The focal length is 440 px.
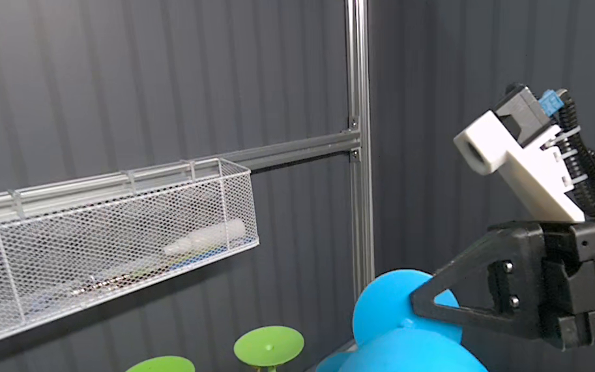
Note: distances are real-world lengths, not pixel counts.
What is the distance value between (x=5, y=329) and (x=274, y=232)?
0.497 metres

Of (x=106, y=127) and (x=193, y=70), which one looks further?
(x=193, y=70)

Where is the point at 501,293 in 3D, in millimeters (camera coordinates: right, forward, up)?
(137, 286, -68)

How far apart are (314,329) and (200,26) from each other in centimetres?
61.7

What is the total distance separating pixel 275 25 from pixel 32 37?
0.396 m

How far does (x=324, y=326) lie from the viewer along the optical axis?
991mm

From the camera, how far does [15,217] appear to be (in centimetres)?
52.6

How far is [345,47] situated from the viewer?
3.150 ft

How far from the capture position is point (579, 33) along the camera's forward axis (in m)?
0.683

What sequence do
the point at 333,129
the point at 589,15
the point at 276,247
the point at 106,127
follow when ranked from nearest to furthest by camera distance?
the point at 106,127 → the point at 589,15 → the point at 276,247 → the point at 333,129

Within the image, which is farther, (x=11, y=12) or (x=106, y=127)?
(x=106, y=127)

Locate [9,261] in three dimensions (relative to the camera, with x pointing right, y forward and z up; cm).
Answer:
(-28.9, 43.6, -7.3)

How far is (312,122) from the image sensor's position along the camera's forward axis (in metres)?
0.910

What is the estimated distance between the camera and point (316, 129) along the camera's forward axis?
92.1cm

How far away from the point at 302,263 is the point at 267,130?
0.894 feet

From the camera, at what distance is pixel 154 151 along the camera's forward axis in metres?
0.674

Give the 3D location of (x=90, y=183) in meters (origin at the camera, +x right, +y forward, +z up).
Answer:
(-0.276, 0.592, -0.001)

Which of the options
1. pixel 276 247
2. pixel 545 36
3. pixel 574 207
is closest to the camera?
pixel 574 207

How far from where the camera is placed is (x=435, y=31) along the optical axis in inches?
33.34

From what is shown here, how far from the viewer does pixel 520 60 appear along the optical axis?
0.746 metres

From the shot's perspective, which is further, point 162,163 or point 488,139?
point 162,163

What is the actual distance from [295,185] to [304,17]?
0.290 meters

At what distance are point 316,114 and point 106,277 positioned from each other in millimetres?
524
